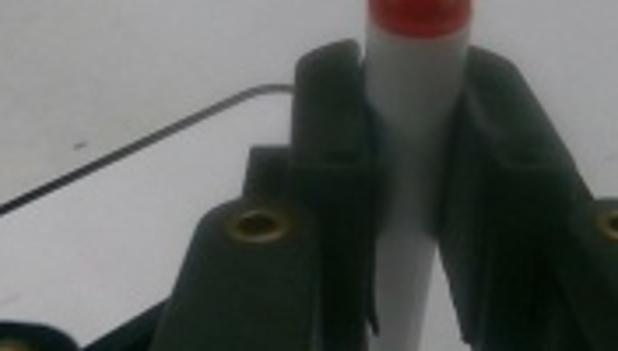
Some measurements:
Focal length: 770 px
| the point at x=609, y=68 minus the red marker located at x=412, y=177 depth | 17.2 centimeters |
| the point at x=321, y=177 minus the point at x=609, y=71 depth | -18.5 centimeters |
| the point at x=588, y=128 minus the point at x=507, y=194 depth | 16.6 centimeters |
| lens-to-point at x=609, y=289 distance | 6.4 centimeters |
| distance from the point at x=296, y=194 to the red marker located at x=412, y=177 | 2.0 centimeters |
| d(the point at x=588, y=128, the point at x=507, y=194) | 18.1 centimeters |
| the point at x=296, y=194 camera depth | 7.7 centimeters |
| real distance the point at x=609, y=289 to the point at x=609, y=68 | 22.1 centimeters |
